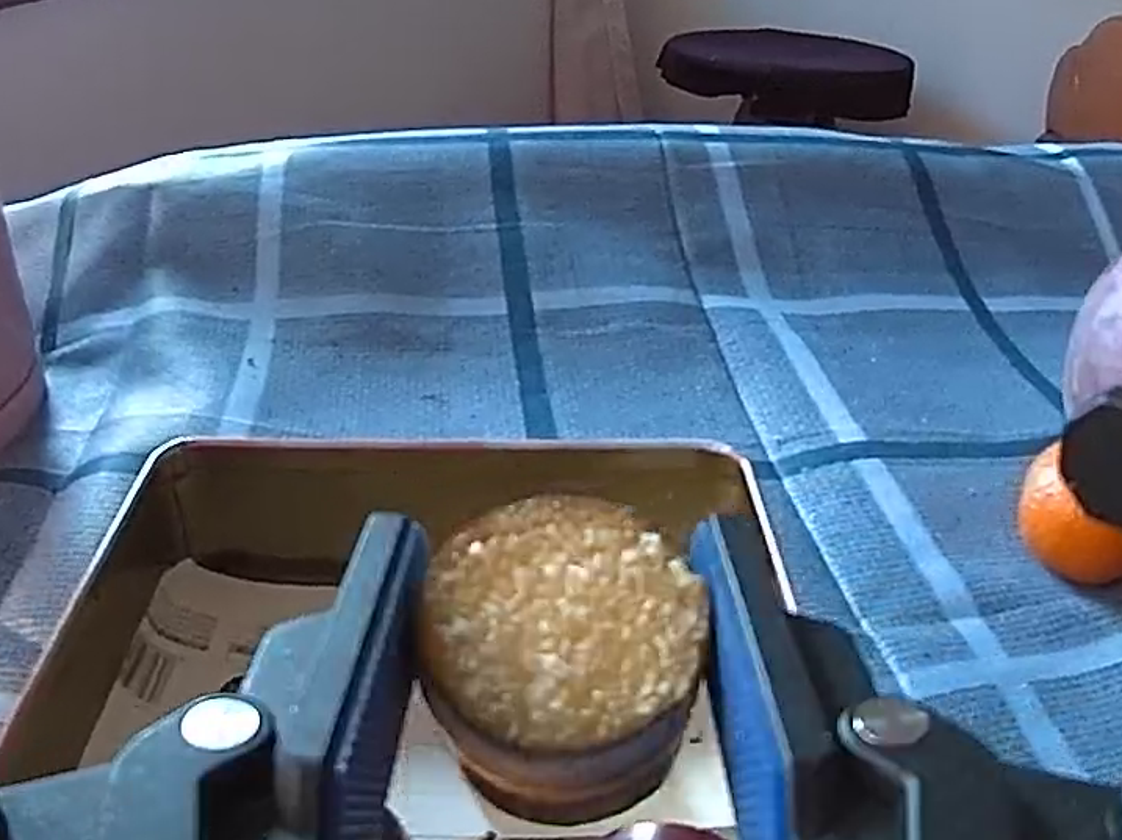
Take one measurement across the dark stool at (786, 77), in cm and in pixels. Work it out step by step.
Actual span ≈ 58.4 cm
Opposite edges: (657, 71), (912, 83)
Apparent span = √((912 − 657)² + (83 − 71)²) = 255 px
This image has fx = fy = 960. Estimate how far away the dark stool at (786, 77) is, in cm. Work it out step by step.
Depth = focal length × actual span ÷ apparent span = 960 × 58.4 ÷ 255 = 219.9 cm
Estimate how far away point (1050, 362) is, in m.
0.373
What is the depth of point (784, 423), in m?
0.324
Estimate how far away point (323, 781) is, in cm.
7.3
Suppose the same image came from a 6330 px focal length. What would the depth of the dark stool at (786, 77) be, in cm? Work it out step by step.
Depth = focal length × actual span ÷ apparent span = 6330 × 58.4 ÷ 255 = 1449.7 cm
